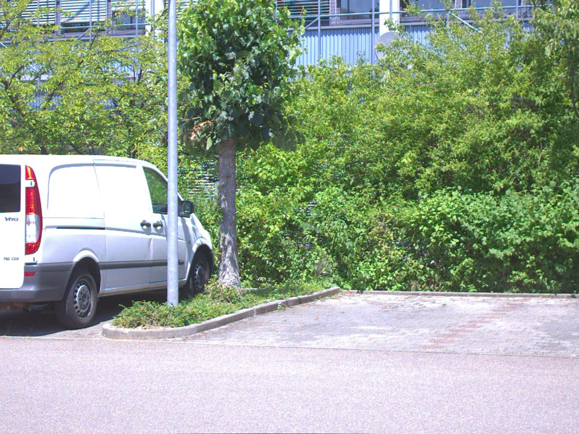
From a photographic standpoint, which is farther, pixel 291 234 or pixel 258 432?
pixel 291 234

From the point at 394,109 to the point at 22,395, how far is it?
993 cm

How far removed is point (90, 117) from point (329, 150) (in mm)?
5088

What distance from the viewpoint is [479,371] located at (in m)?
10.2

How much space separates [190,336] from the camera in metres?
12.4

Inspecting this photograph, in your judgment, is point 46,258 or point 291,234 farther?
point 291,234

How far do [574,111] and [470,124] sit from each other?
1.70m

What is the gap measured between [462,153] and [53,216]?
21.0 feet

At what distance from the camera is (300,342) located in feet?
39.3

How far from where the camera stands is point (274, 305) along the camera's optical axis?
46.7 ft

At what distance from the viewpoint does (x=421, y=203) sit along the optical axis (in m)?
17.2

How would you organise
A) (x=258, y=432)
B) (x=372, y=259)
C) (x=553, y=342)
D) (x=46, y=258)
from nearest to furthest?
(x=258, y=432) → (x=553, y=342) → (x=46, y=258) → (x=372, y=259)

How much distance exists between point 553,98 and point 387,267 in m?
3.27

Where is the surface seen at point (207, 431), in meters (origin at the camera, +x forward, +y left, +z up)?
(8.07, 0.54, -1.39)

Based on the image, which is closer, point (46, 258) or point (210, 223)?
point (46, 258)

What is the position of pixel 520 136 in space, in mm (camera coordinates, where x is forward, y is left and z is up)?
(17070, -3167, 1095)

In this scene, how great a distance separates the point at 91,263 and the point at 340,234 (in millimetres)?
4691

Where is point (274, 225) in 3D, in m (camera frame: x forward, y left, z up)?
(17.40, 0.20, -0.12)

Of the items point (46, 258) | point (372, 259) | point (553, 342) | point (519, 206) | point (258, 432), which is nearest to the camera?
point (258, 432)

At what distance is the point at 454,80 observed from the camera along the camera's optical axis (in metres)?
17.1

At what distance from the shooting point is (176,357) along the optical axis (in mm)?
11203

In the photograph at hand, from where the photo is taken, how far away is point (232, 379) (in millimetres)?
10058

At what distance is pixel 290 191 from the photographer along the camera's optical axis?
17704 millimetres
